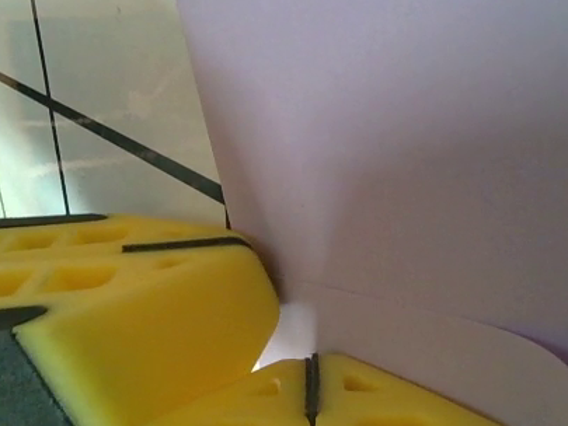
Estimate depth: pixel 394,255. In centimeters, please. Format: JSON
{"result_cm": 7.6}
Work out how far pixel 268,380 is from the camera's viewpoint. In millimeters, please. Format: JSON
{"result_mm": 83}
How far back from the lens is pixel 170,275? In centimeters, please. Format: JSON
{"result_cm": 8.5}
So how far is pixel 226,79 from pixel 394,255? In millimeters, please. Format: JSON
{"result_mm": 43}
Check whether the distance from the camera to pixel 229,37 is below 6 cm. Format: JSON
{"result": false}
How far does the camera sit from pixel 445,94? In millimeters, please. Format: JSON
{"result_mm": 62}
